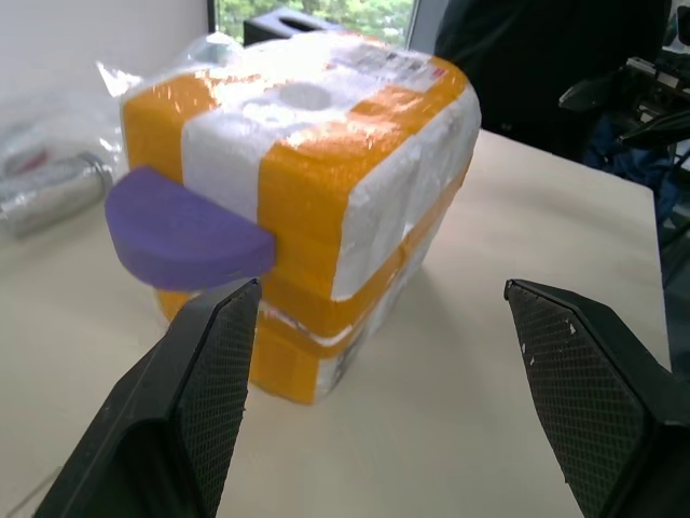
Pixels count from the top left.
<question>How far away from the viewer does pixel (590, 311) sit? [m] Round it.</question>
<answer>0.08 m</answer>
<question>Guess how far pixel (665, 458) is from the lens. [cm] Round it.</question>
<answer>6 cm</answer>
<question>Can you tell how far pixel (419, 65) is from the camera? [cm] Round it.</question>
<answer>29 cm</answer>
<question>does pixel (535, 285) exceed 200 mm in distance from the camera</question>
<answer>no</answer>
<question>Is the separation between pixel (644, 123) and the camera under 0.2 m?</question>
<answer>no</answer>
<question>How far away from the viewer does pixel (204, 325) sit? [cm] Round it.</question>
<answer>7 cm</answer>
